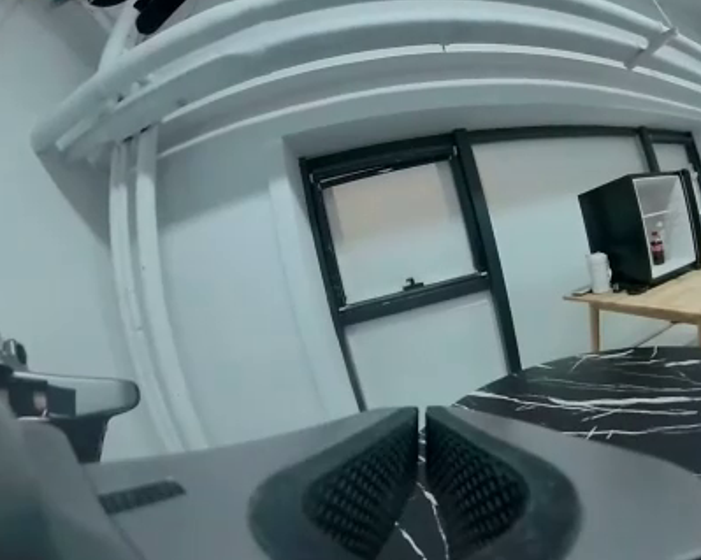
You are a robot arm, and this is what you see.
Q: Depth reading at point (656, 388)? Report lengths in cm. Answer in a sentence.
A: The depth of point (656, 388) is 26.4 cm.
Q: closest to cam between point (376, 62) and point (484, 318)? Answer in a sentence.
A: Weighing point (376, 62) against point (484, 318) for camera distance, the nearer is point (376, 62).
Q: Say the depth of point (267, 51). Report lengths in cm. Answer in a sentence.
A: The scene depth at point (267, 51) is 86.0 cm.
Q: What's the distance from my viewpoint to point (508, 137)? Report lengths in cm. Answer in a sentence.
A: Seen from the camera, point (508, 137) lies at a depth of 132.0 cm.
Q: From where this photo was taken, how far away is point (457, 178)? Report lengths in cm. Answer in a sentence.
A: From the lens, point (457, 178) is about 137.3 cm away.
Q: How much distance separates the camera from point (649, 155)? Report lengths in cm. Answer in a sentence.
A: Point (649, 155) is at a depth of 111.3 cm.
Q: What's the 3D distance point (376, 62) to point (649, 155)? Report lengths in cm. Answer in a sentence.
A: The distance from point (376, 62) to point (649, 155) is 219.6 cm.
